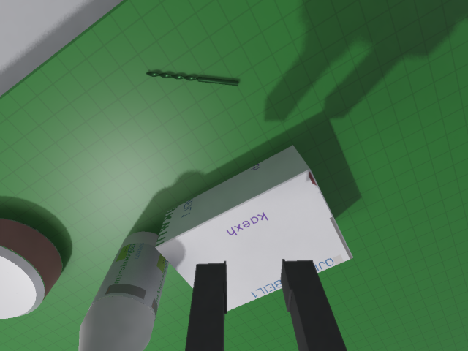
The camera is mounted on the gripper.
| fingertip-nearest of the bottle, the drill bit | the bottle |
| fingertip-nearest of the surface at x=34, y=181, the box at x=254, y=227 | the box |
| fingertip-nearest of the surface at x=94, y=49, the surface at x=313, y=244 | the surface at x=313, y=244 |
